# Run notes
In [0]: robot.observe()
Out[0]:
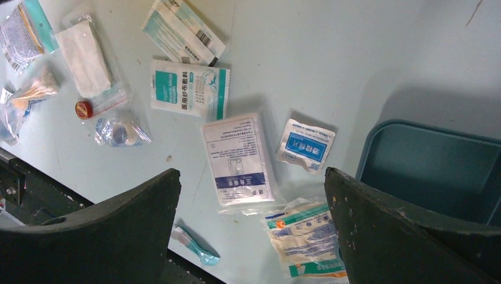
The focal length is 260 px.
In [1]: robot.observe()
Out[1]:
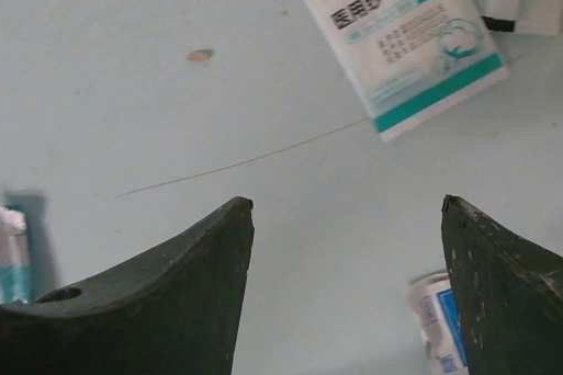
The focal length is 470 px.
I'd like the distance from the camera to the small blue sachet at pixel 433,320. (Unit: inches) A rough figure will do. ~9in
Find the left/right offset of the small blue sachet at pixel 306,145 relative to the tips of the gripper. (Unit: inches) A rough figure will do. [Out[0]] 2in right
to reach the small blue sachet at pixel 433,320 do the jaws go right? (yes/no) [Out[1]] yes
